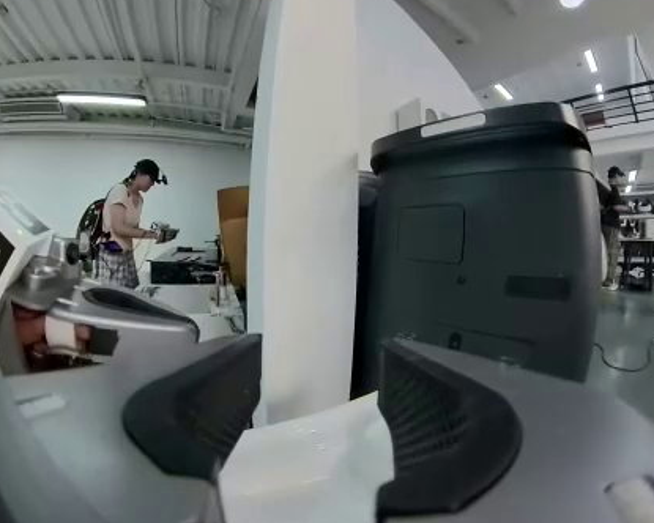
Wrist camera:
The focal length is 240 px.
1. I want to know how far the surface at [156, 199] is from the camera. In feet, please. Answer in a sentence.
The camera sees the surface at [156, 199] at a depth of 9.8 ft.
2. closer one? the surface at [221, 177] / the surface at [251, 60]
Answer in a sentence.
Of the surface at [221, 177] and the surface at [251, 60], nearest the camera position is the surface at [251, 60].
3. Please give distance of the surface at [136, 101] from the surface at [156, 199]. In feet, please. Answer in a sentence.
The actual distance between the surface at [136, 101] and the surface at [156, 199] is close to 4.8 ft.
4. What's the range from the camera to the surface at [416, 196] (feet)? Answer in a sentence.
The surface at [416, 196] lies at roughly 1.7 ft from the camera.
5. distance camera the surface at [136, 101]
In feet, please. Answer in a sentence.
In this image, the depth of the surface at [136, 101] is roughly 6.2 ft.
6. Depth reading at the surface at [342, 285] (feet)? Tell me briefly.
The surface at [342, 285] sits 1.9 ft from the camera.
